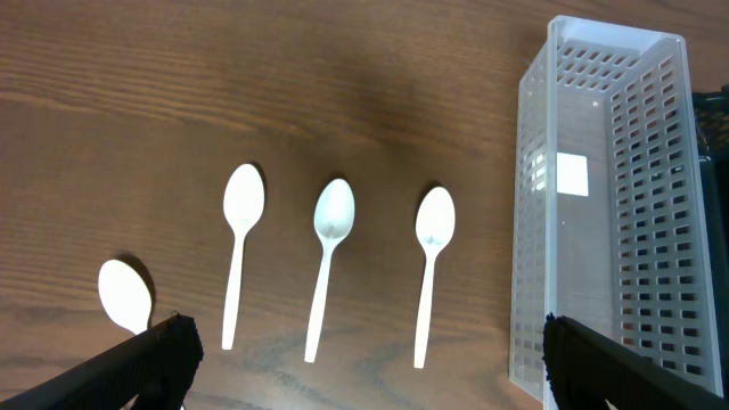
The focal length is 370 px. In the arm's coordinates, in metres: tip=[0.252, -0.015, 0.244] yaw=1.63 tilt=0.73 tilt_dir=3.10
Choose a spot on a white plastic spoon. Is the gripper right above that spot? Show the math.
White plastic spoon: pixel (244, 201)
Spot straight below the gripper: (340, 316)
Error right in the picture ≈ -0.093 m
Error up in the picture ≈ 0.104 m
Picture right, in the arm's axes = (cos(yaw), sin(yaw)) = (cos(1.63), sin(1.63)) = (-0.059, 0.998)
Picture up, in the arm's axes = (-sin(yaw), cos(yaw)) = (-0.998, -0.059)
Move = error right · picture right + error up · picture up = -0.093 · (-0.059, 0.998) + 0.104 · (-0.998, -0.059) = (-0.098, -0.099) m
Target = tip + move = (0.252, -0.015) + (-0.098, -0.099) = (0.154, -0.114) m
Length of the move = √((-0.098)² + (-0.099)²) = 0.139 m
Lined up (within 0.02 m)? 0.139 ≥ 0.02, so no
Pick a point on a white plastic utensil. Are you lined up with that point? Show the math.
White plastic utensil: pixel (335, 205)
Spot straight below the gripper: (340, 316)
Error right in the picture ≈ -0.008 m
Error up in the picture ≈ 0.101 m
Picture right, in the arm's axes = (cos(yaw), sin(yaw)) = (cos(1.63), sin(1.63)) = (-0.059, 0.998)
Picture up, in the arm's axes = (-sin(yaw), cos(yaw)) = (-0.998, -0.059)
Move = error right · picture right + error up · picture up = -0.008 · (-0.059, 0.998) + 0.101 · (-0.998, -0.059) = (-0.100, -0.014) m
Target = tip + move = (0.252, -0.015) + (-0.100, -0.014) = (0.152, -0.029) m
Length of the move = √((-0.100)² + (-0.014)²) = 0.101 m
Lined up (within 0.02 m)? 0.101 ≥ 0.02, so no
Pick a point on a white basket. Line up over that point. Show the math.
White basket: pixel (611, 249)
Spot straight below the gripper: (340, 316)
Error right in the picture ≈ 0.272 m
Error up in the picture ≈ 0.065 m
Picture right, in the arm's axes = (cos(yaw), sin(yaw)) = (cos(1.63), sin(1.63)) = (-0.059, 0.998)
Picture up, in the arm's axes = (-sin(yaw), cos(yaw)) = (-0.998, -0.059)
Move = error right · picture right + error up · picture up = 0.272 · (-0.059, 0.998) + 0.065 · (-0.998, -0.059) = (-0.081, 0.268) m
Target = tip + move = (0.252, -0.015) + (-0.081, 0.268) = (0.171, 0.253) m
Length of the move = √((-0.081)² + 0.268²) = 0.280 m
Already lined up (within 0.02 m)? 0.280 ≥ 0.02, so no
